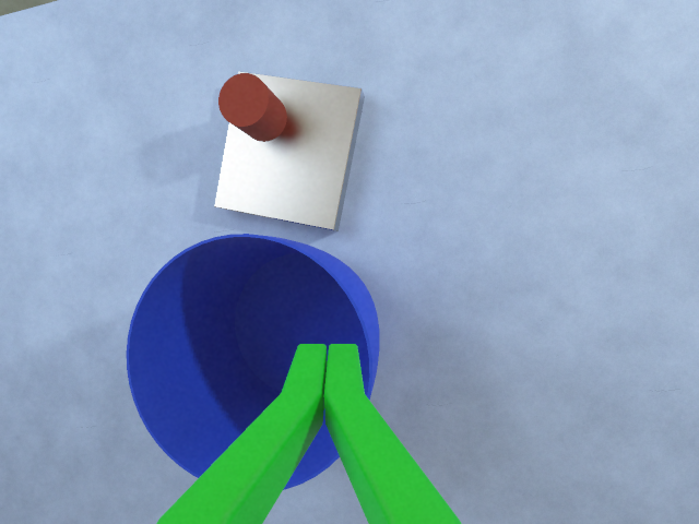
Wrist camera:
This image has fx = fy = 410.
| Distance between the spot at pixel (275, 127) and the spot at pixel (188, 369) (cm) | 18 |
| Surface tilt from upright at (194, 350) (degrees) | 5 |
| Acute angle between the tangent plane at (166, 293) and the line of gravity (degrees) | 1 |
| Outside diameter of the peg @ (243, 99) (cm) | 4 |
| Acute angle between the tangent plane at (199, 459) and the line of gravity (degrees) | 1 |
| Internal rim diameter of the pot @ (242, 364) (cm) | 13 |
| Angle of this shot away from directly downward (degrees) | 10 |
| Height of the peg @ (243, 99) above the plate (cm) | 4 |
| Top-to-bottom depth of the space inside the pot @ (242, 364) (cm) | 11 |
